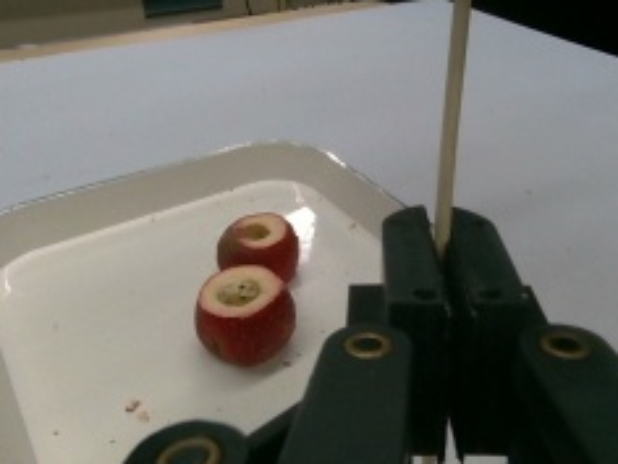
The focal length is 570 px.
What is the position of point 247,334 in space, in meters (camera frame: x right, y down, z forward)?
(-0.017, 0.029, 0.168)

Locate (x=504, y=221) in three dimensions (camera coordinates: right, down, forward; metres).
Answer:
(0.088, -0.005, 0.247)

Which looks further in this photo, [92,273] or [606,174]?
[606,174]

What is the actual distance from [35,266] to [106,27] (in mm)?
1346

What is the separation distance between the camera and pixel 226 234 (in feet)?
0.682

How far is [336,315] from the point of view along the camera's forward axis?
19.6cm

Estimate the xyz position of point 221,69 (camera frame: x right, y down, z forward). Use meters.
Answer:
(-0.060, -0.113, 0.403)

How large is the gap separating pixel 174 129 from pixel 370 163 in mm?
112

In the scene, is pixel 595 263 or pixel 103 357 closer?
pixel 103 357

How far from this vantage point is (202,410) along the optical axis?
0.166m

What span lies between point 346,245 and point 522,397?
0.164 meters

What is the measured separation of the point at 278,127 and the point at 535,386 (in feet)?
0.917

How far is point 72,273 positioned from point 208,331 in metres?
0.074

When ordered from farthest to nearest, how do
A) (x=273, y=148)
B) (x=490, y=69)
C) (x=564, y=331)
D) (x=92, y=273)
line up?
(x=490, y=69) → (x=273, y=148) → (x=92, y=273) → (x=564, y=331)

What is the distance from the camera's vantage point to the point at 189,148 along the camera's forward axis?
0.305 meters

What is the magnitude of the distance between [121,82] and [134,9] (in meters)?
1.171

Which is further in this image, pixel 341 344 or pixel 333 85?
pixel 333 85

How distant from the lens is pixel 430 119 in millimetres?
336

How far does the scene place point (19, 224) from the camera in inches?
8.84

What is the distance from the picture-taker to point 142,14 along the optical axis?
143.3 centimetres

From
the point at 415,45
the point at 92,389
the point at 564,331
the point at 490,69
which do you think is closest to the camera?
the point at 564,331

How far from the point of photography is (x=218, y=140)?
31.3 cm

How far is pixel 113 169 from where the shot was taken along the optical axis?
287 mm
